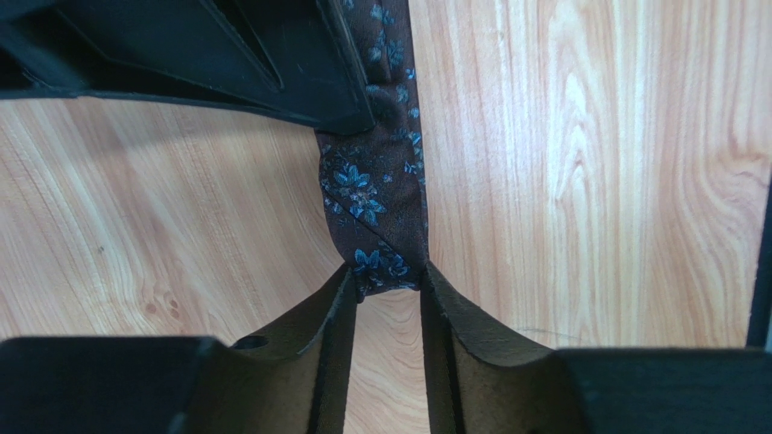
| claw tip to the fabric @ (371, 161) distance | 4 cm |
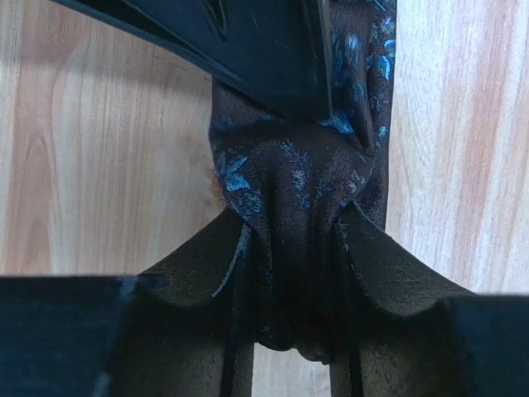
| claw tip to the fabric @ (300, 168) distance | 4 cm |
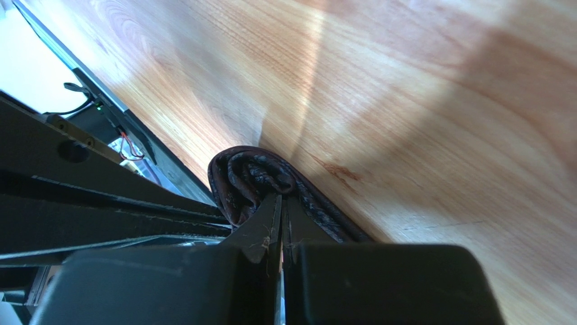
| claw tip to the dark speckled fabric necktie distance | 2 cm |
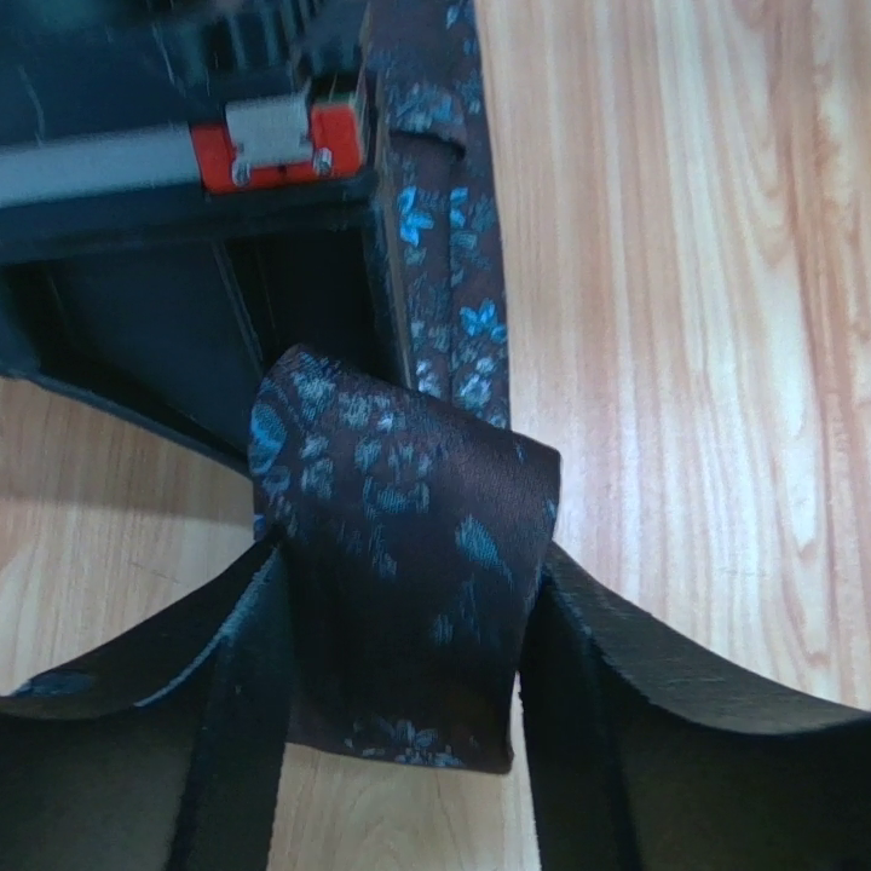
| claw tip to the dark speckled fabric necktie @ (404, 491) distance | 3 cm |
